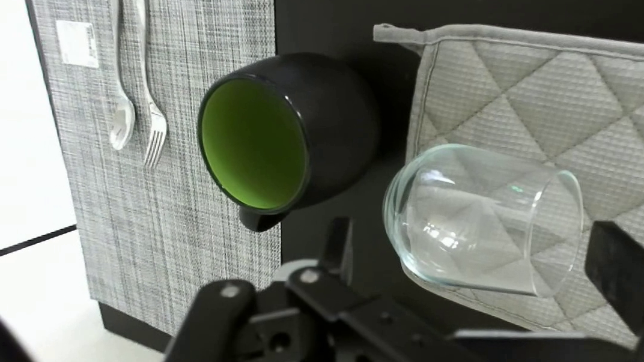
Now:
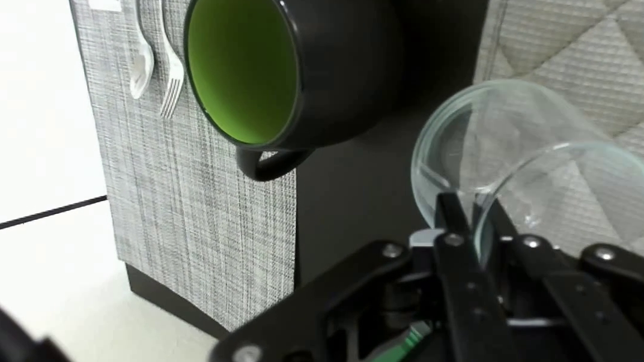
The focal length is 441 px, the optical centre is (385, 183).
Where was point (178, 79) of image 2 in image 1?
[161, 131]
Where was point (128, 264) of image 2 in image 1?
[102, 302]
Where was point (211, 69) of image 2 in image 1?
[221, 145]
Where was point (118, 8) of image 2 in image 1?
[95, 64]
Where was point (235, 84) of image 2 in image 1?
[241, 155]
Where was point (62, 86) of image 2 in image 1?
[11, 123]
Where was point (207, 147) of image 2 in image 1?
[191, 192]
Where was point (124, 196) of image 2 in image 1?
[98, 237]
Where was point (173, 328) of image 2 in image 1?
[155, 361]
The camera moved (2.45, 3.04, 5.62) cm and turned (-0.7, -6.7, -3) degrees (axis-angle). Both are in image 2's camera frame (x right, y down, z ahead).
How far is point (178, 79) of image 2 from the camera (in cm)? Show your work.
In image 1: (161, 131)
Lens distortion: small
Without the rotation = (161, 131) rotated by (0.7, 6.7, 3) degrees = (225, 118)
Disparity in x = 225 - 178 = 47 px
Pixels from centre = 225 - 385 = -160 px
Depth = (focal length * move right - pixels from centre * move ahead) / disparity = (441 * 2.45 - (-160) * 5.62) / 47 = (1080.45 - (-899.2)) / 47 = 1979.65 / 47 = 42.1 cm
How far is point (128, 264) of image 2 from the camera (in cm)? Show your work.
In image 1: (102, 302)
Lens distortion: small
Without the rotation = (102, 302) rotated by (0.7, 6.7, 3) degrees = (166, 276)
Disparity in x = 166 - 128 = 38 px
Pixels from centre = 166 - 385 = -219 px
Depth = (focal length * move right - pixels from centre * move ahead) / disparity = (441 * 2.45 - (-219) * 5.62) / 38 = (1080.45 - (-1230.78)) / 38 = 2311.23 / 38 = 60.8 cm
